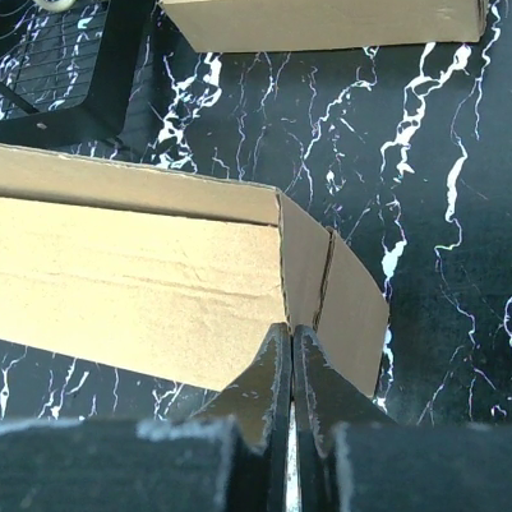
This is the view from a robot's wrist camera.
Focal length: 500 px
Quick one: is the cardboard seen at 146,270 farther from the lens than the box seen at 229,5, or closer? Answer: closer
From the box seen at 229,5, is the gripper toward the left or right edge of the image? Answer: right
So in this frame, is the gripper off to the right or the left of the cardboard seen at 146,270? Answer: right
